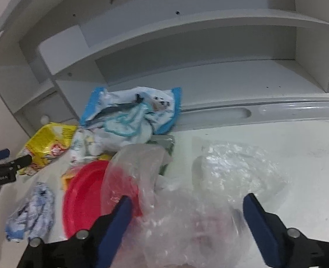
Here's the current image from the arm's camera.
farther item, pixel (183, 249) vs the red lid at (85, 195): the red lid at (85, 195)
far object pixel (313, 234) vs pixel (108, 153): pixel (108, 153)
pixel (61, 72) camera distance: 277mm
viewer distance to pixel (250, 146): 184mm
camera range to pixel (258, 225): 79mm
3D distance between the red lid at (85, 195) and pixel (158, 69): 333mm
pixel (108, 153) ↔ pixel (61, 72) distance: 194mm
sensor-to-pixel (158, 69) distance: 407mm
